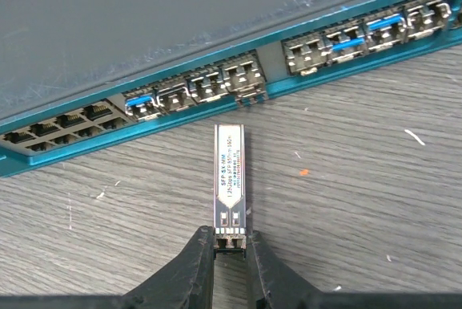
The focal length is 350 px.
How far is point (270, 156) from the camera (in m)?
0.157
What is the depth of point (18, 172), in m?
0.188
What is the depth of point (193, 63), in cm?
12.7
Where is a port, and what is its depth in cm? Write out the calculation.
Pixel: (306, 50)
Edge pixels: (287, 61), (328, 48)
Size in the image = sqrt((328 - 287)**2 + (61 - 48)**2) = 43 px
Real size ~ 1.5 cm
Distance = focal length * real size / size in the image = 350 * 1.5 / 43 = 12.2 cm
